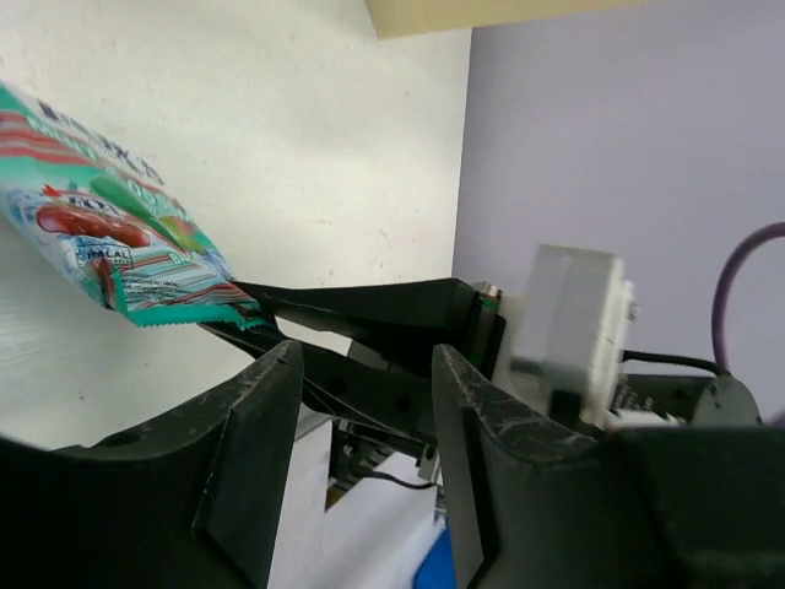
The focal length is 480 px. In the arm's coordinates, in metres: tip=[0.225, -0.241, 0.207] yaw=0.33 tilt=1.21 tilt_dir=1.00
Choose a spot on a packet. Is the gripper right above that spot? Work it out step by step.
Packet: pixel (91, 205)
Where the gripper would land: (366, 353)
Gap right in the picture ≈ -0.005 m
Gap up in the picture ≈ 0.042 m
Picture right, in the arm's axes = (cos(yaw), sin(yaw)) = (cos(0.33), sin(0.33)) = (0.946, 0.324)
Picture up, in the arm's axes = (-sin(yaw), cos(yaw)) = (-0.324, 0.946)
Move = gap right · picture right + gap up · picture up = -0.005 · (0.946, 0.324) + 0.042 · (-0.324, 0.946) = (-0.018, 0.038) m
Target = tip + move = (0.225, -0.241) + (-0.018, 0.038) = (0.207, -0.203) m
Distance to move = √((-0.018)² + 0.038²) = 0.042 m
Lined up (within 0.02 m)? 0.042 ≥ 0.02, so no
